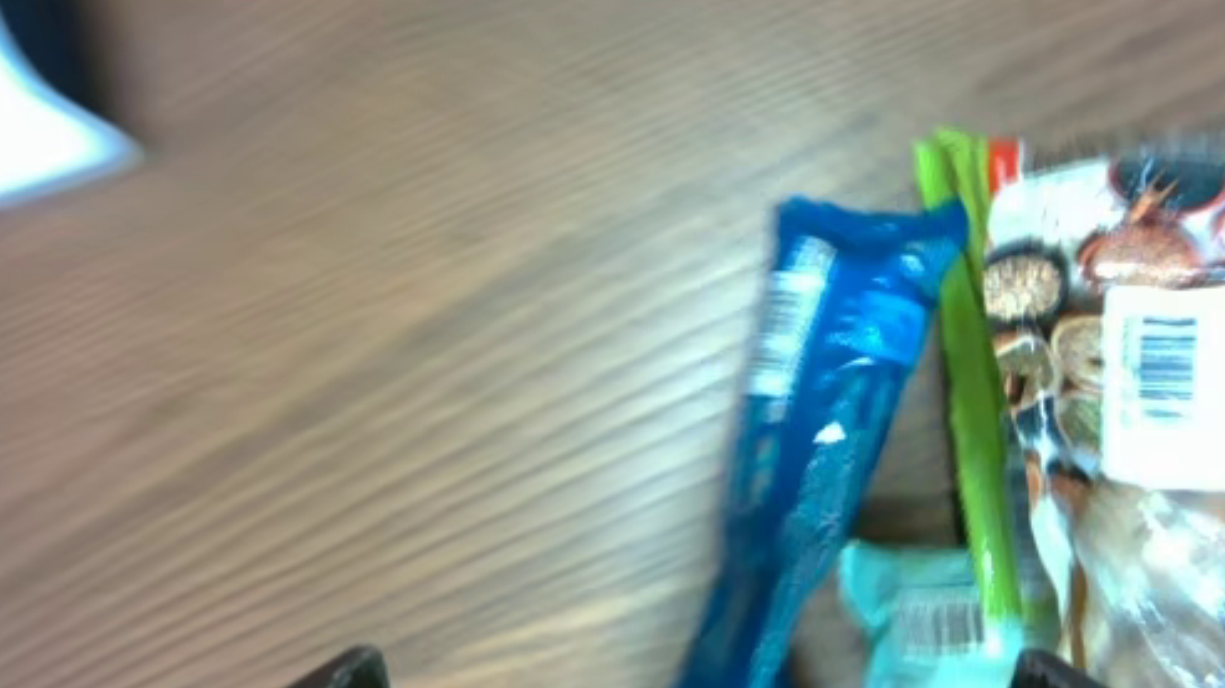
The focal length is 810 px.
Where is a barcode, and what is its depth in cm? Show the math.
Pixel: (1166, 336)
Endpoints: (1162, 319), (1162, 420)
Apparent size = 420 − 319 = 101 px
Real size ≈ 2.0 cm
Distance = focal length × real size / apparent size = 810 × 2.0 / 101 = 16.0 cm
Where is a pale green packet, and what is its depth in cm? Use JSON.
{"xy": [940, 669], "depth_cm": 22.9}
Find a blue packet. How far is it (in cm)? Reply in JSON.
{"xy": [863, 262], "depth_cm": 22.7}
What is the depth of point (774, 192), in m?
0.263
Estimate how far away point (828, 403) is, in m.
0.221
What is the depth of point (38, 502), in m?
0.301
